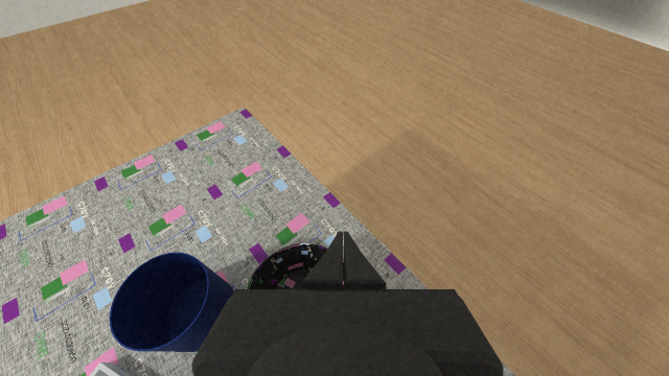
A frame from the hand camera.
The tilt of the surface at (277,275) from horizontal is 80°.
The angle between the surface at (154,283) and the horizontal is 89°.
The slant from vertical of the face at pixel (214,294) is 1°.
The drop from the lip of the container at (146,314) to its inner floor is 148 millimetres.
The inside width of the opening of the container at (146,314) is 135 millimetres.
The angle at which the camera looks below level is 56°.
